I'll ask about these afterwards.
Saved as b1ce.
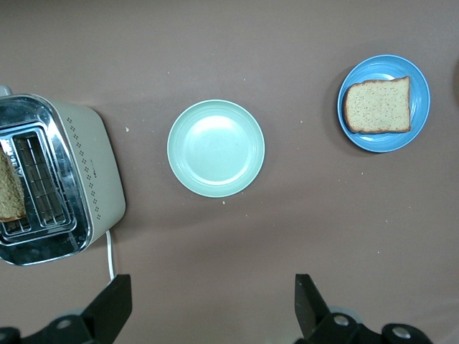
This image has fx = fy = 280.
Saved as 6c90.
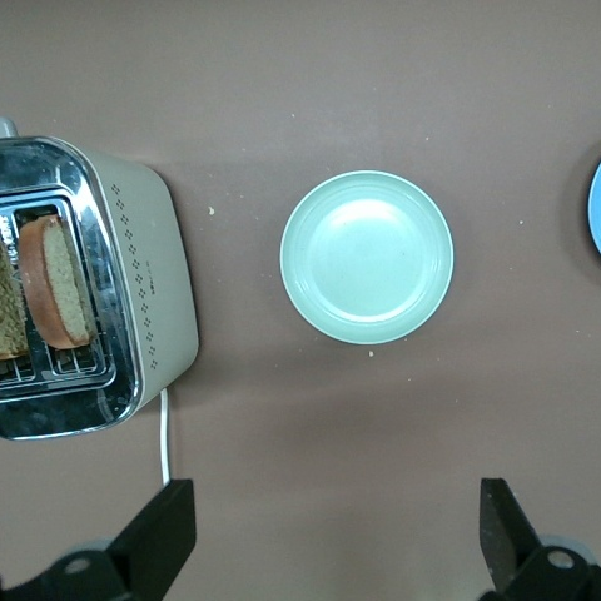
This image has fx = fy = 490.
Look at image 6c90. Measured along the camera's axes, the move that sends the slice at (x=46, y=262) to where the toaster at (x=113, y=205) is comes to 22 millimeters right, 52 millimeters up and 52 millimeters forward.
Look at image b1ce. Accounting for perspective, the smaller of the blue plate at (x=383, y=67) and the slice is the slice.
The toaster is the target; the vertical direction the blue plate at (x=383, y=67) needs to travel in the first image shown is down.
